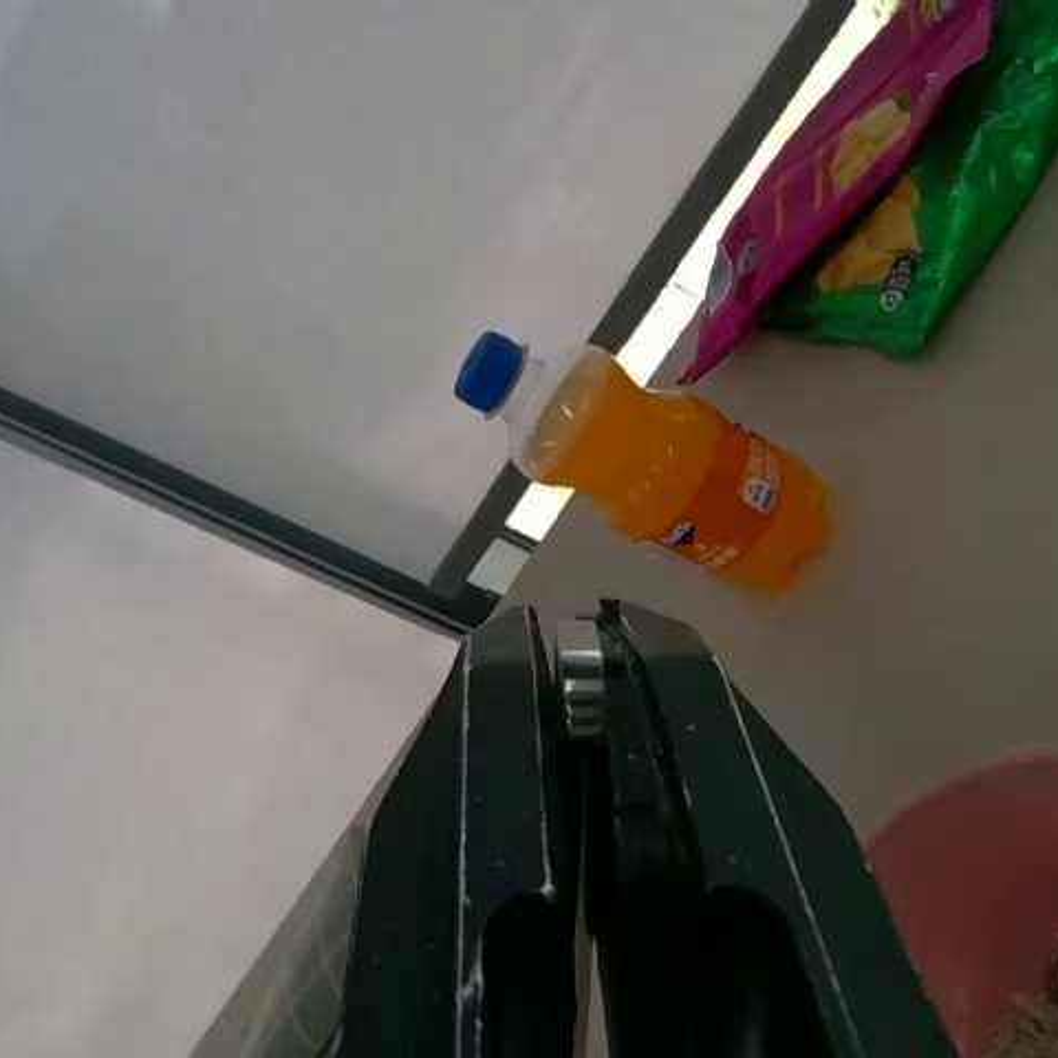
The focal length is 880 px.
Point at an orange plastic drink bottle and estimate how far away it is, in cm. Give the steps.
Position in the image: (686, 483)
Edges: (462, 366), (823, 547)
Apparent span = √((823 - 462)² + (547 - 366)²) = 404 px
Actual span ≈ 16.1 cm
Depth = focal length · actual span / apparent span = 880 · 16.1 / 404 = 35.1 cm
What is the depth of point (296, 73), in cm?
59.8
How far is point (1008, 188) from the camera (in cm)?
32.1
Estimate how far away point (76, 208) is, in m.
0.64
